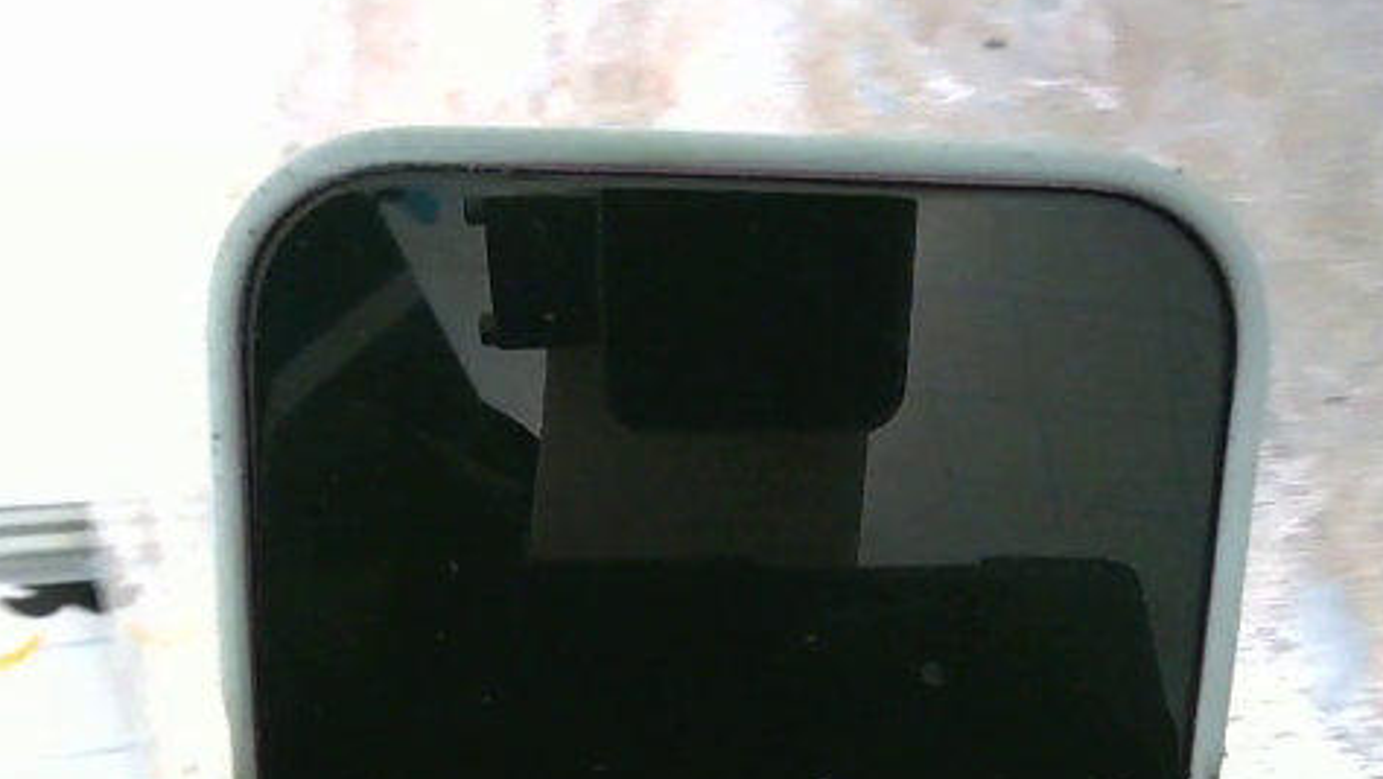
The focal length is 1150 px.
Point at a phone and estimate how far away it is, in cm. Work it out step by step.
Pixel: (733, 526)
Edges: (229, 660), (1229, 660)
Span in pixels = 1229 − 229 = 1000 px
Actual span ≈ 7.3 cm
Depth = focal length × actual span / span in pixels = 1150 × 7.3 / 1000 = 8.4 cm
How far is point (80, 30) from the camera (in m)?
0.437
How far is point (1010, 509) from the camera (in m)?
0.083
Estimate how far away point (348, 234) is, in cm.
7.6
